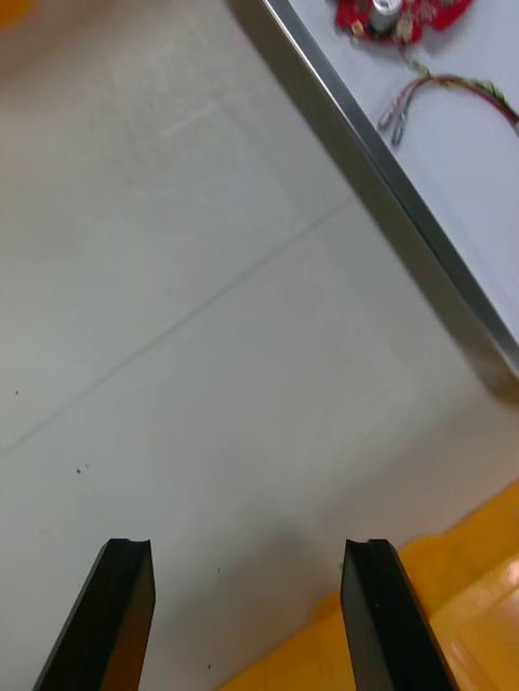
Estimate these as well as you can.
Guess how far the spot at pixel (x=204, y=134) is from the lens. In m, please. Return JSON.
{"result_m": 0.253}

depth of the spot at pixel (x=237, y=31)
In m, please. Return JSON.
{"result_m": 0.250}

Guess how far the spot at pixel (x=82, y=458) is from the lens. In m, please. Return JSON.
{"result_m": 0.264}

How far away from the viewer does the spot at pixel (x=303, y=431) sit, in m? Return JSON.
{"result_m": 0.268}

